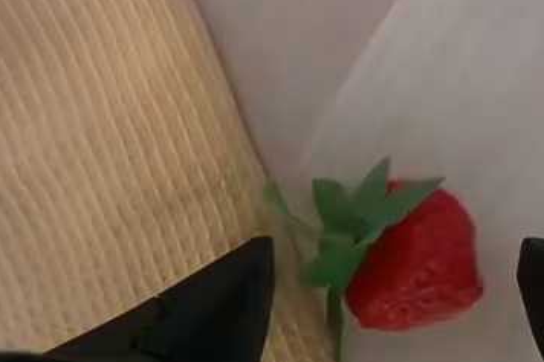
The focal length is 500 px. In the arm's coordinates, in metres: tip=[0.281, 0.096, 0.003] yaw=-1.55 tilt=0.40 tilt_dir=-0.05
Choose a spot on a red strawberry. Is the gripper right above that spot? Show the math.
Red strawberry: at (416, 263)
Spot straight below the gripper: (386, 261)
Gap right in the picture ≈ 0.006 m
Gap up in the picture ≈ 0.000 m
Picture right, in the arm's axes = (cos(yaw), sin(yaw)) = (cos(-1.55), sin(-1.55)) = (0.021, -1.000)
Picture up, in the arm's axes = (-sin(yaw), cos(yaw)) = (1.000, 0.021)
Move = gap right × picture right + gap up × picture up = 0.006 × (0.021, -1.000) + 0.000 × (1.000, 0.021) = (0.000, -0.006) m
Target = tip + move = (0.281, 0.096) + (0.000, -0.006) = (0.281, 0.090) m
Distance to move = √(0.000² + (-0.006)²) = 0.006 m
Lined up (within 0.02 m)? 0.006 < 0.02, so yes
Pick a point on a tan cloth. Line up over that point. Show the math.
Tan cloth: at (16, 126)
Spot straight below the gripper: (386, 261)
Gap right in the picture ≈ -0.082 m
Gap up in the picture ≈ 0.031 m
Picture right, in the arm's axes = (cos(yaw), sin(yaw)) = (cos(-1.55), sin(-1.55)) = (0.021, -1.000)
Picture up, in the arm's axes = (-sin(yaw), cos(yaw)) = (1.000, 0.021)
Move = gap right × picture right + gap up × picture up = -0.082 × (0.021, -1.000) + 0.031 × (1.000, 0.021) = (0.029, 0.083) m
Target = tip + move = (0.281, 0.096) + (0.029, 0.083) = (0.310, 0.179) m
Distance to move = √(0.029² + 0.083²) = 0.088 m
Lined up before the move (within 0.02 m)? 0.088 ≥ 0.02, so no
